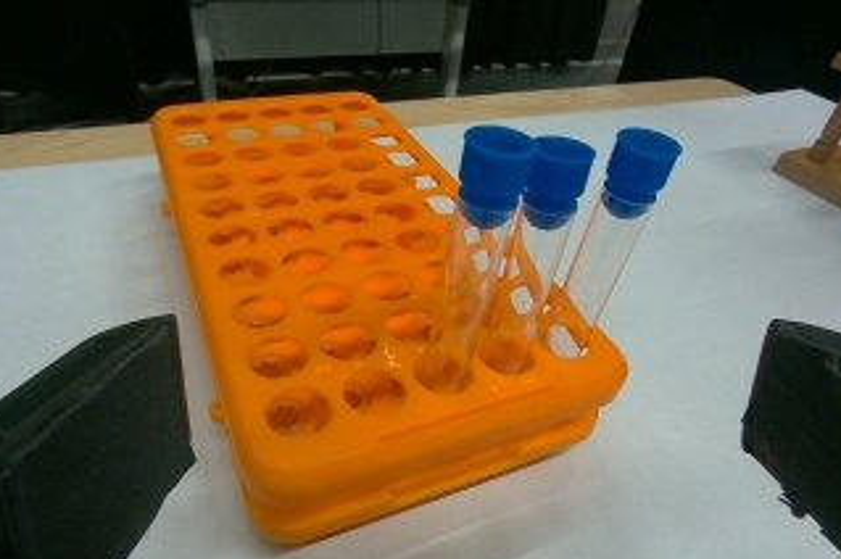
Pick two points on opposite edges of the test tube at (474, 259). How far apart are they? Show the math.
Actual span ≈ 1.4 cm
Edges: (446, 254), (500, 265)
Span in the image = √((500 - 446)² + (265 - 254)²) = 55 px
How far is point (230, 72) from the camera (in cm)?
196.1
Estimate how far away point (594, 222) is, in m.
0.163
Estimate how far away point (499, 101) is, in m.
0.536
